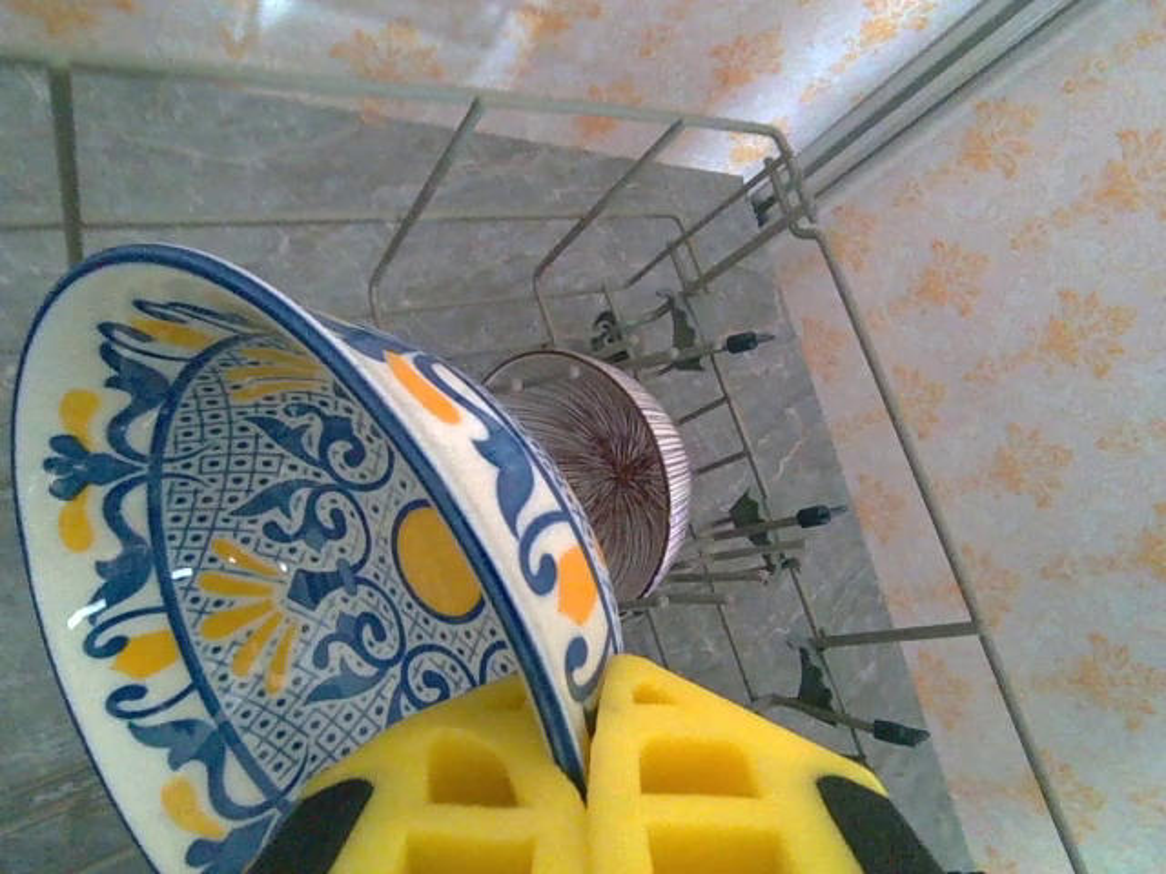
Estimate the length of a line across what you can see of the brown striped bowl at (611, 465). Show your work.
Actual size ≈ 9.4 cm
Opposite edges: (544, 350), (675, 560)
Apparent size = √((675 - 544)² + (560 - 350)²) = 248 px
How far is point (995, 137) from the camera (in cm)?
47.4
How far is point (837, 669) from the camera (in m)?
0.44
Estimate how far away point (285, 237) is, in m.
0.35
